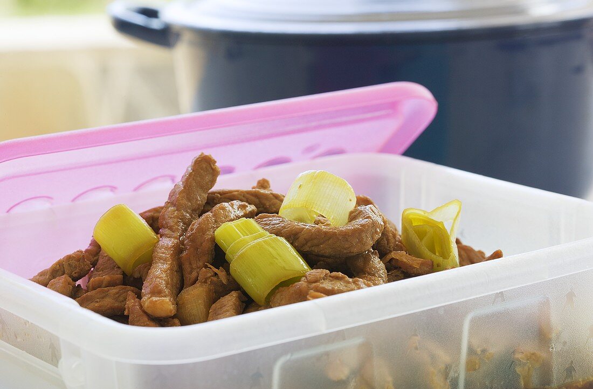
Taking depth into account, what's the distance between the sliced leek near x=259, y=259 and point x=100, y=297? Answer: The distance of the sliced leek near x=259, y=259 from point x=100, y=297 is about 5.6 cm.
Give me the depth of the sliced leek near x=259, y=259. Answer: The distance from the camera to the sliced leek near x=259, y=259 is 37.0 cm.
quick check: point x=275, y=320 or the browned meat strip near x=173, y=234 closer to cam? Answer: Between point x=275, y=320 and the browned meat strip near x=173, y=234, the one more in the foreground is point x=275, y=320.
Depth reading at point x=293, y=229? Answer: From the look of it, point x=293, y=229 is 38.9 cm from the camera.
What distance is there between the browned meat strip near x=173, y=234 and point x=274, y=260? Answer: The Euclidean distance from the browned meat strip near x=173, y=234 to point x=274, y=260 measures 4.7 cm.
